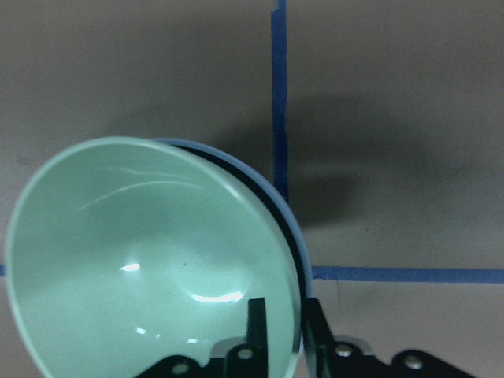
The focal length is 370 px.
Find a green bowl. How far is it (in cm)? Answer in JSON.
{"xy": [142, 248], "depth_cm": 21.1}
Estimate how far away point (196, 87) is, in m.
0.245
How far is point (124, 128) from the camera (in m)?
0.254
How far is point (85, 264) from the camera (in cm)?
19.8
